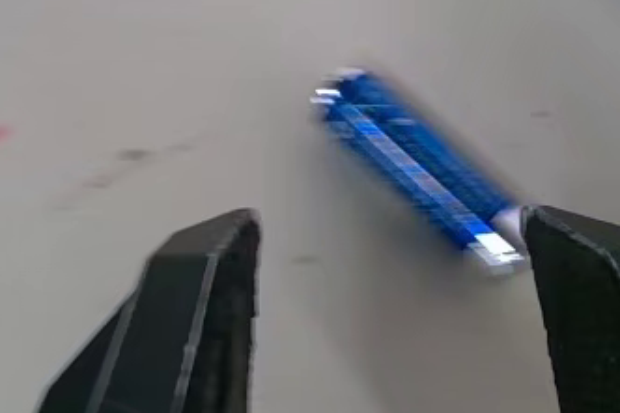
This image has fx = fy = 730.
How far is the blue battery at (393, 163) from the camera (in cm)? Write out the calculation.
Real size ~ 4.6 cm
Endpoints: (316, 95), (513, 270)
Apparent size = sqrt((513 - 316)**2 + (270 - 95)**2) = 264 px
Distance from the camera = focal length * real size / apparent size = 730 * 4.6 / 264 = 12.7 cm
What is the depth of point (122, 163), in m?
0.138
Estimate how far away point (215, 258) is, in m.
0.073
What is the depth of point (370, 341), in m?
0.119
